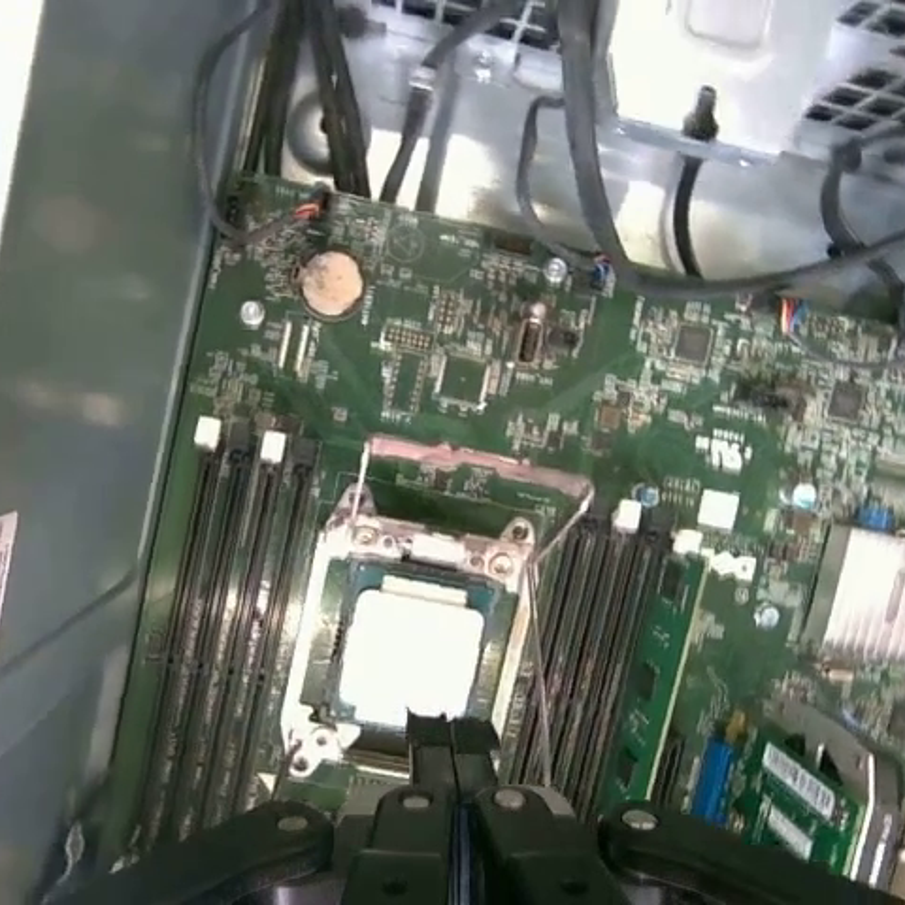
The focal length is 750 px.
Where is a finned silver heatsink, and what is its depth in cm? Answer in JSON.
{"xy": [885, 602], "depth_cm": 25.6}
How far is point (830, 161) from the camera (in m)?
0.27
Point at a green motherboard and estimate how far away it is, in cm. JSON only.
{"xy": [772, 594], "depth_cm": 26.4}
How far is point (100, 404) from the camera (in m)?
0.18
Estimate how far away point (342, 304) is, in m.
0.24
